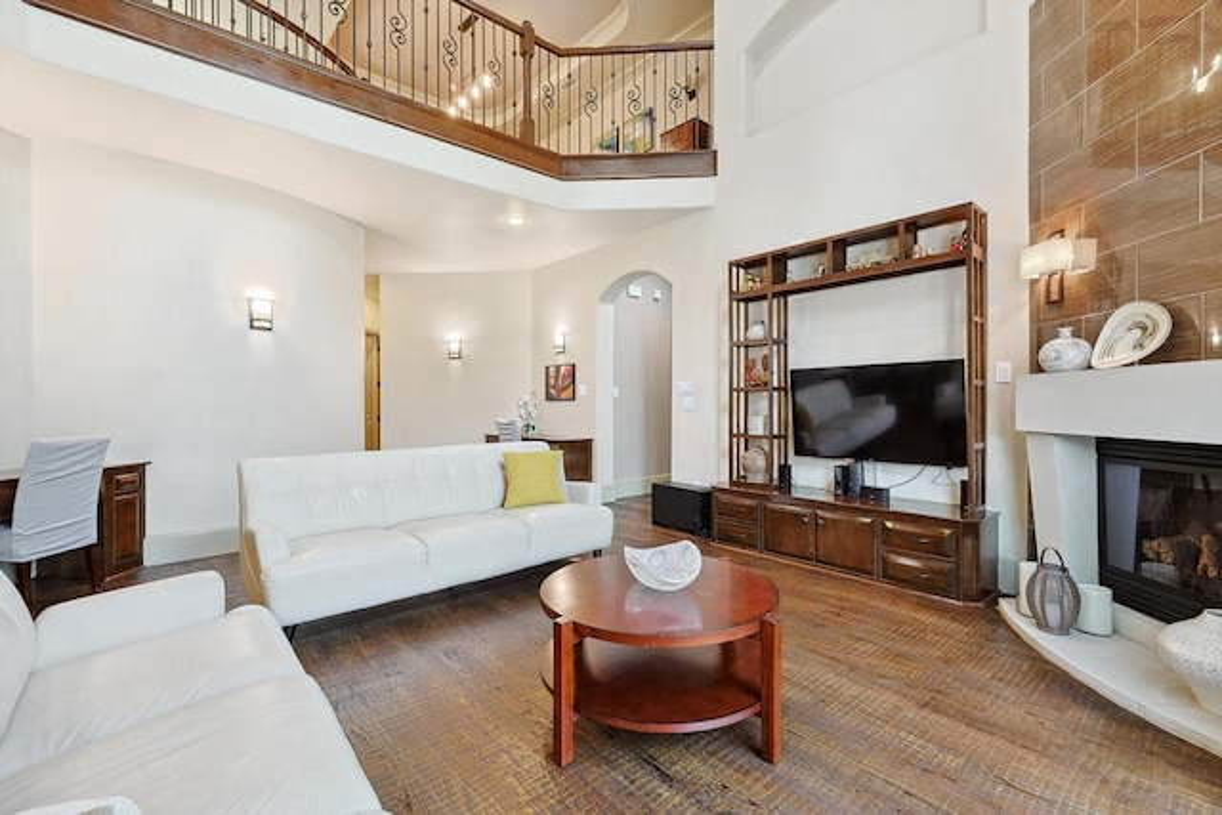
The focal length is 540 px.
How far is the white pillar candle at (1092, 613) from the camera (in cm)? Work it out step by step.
Edges: (1095, 584), (1095, 635)
Physical size ≈ 23.7 cm
Apparent size = 635 - 584 = 51 px
Distance = focal length * physical size / apparent size = 540 * 23.7 / 51 = 250.9 cm
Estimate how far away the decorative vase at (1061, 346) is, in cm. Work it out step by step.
Edges: (1037, 351), (1092, 351)
Physical size ≈ 27.3 cm
Apparent size = 1092 - 1037 = 55 px
Distance = focal length * physical size / apparent size = 540 * 27.3 / 55 = 268.0 cm
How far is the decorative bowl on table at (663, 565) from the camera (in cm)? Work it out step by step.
Edges: (627, 568), (703, 560)
Physical size ≈ 30.4 cm
Apparent size = sqrt((703 - 627)^2 + (568 - 560)^2) = 76 px
Distance = focal length * physical size / apparent size = 540 * 30.4 / 76 = 216.0 cm
